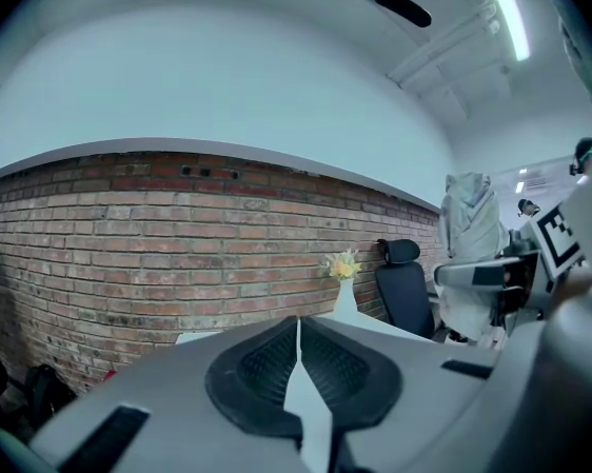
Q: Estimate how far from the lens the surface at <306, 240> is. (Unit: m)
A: Roughly 0.732m.
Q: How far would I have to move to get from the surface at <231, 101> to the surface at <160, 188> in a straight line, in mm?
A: 424mm or so.
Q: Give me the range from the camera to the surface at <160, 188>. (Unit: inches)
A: 19.6in from the camera.
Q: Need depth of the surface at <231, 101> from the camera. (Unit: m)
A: Around 0.468m.
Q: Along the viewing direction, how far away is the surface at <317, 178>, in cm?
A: About 78.3cm from the camera.
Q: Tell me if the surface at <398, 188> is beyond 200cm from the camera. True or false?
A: False
